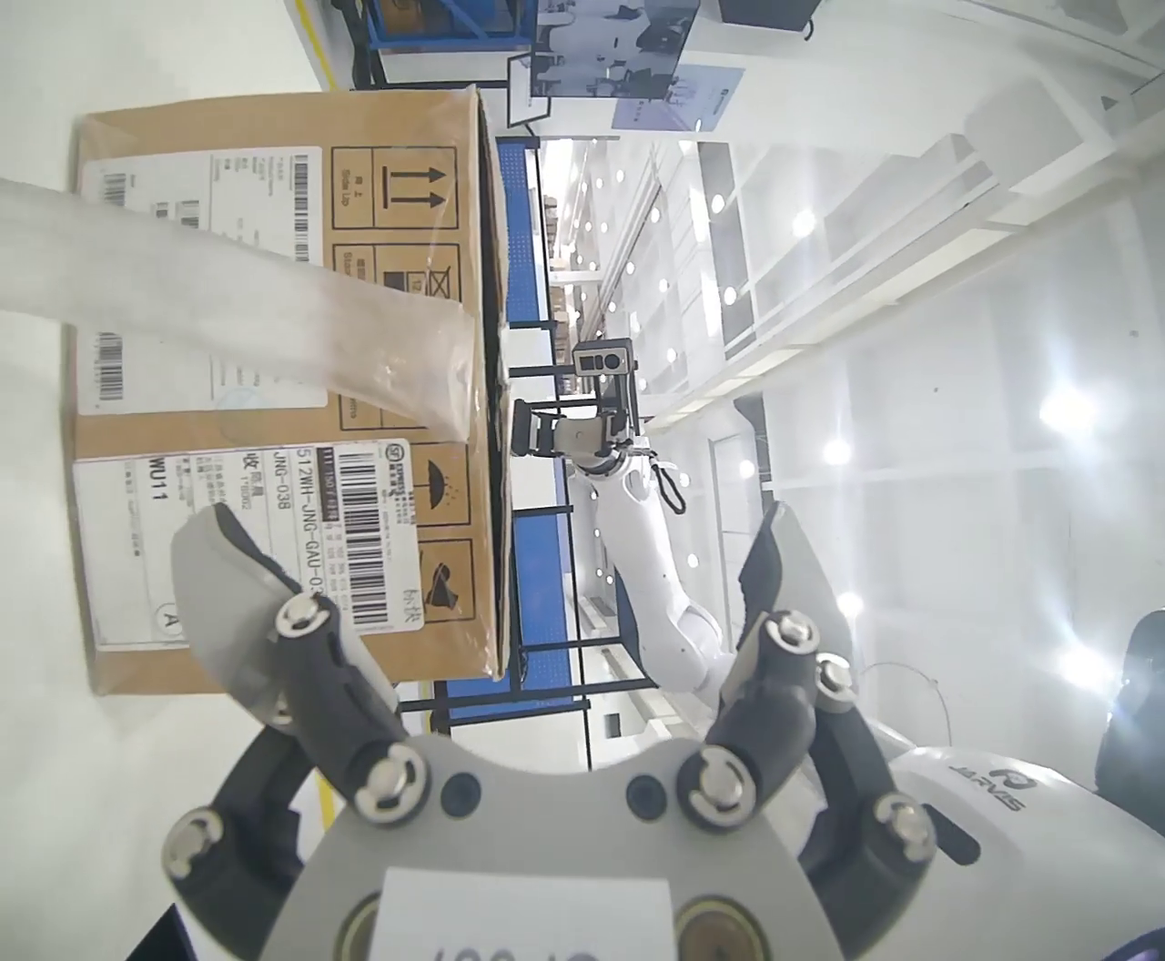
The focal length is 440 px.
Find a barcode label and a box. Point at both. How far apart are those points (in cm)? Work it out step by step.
Barcode label: at (358, 465), depth ~ 16.4 cm
Box: at (382, 188), depth ~ 16.0 cm
Offset in the image plane ~ 10.5 cm
Depth offset = 16.4 - 16.0 = 0.4 cm
Distance = sqrt(offset in the image plane**2 + depth offset**2) = sqrt(10.5**2 + 0.4**2) = 10.5 cm
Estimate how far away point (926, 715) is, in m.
3.903
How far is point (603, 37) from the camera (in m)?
2.124
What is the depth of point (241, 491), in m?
0.159
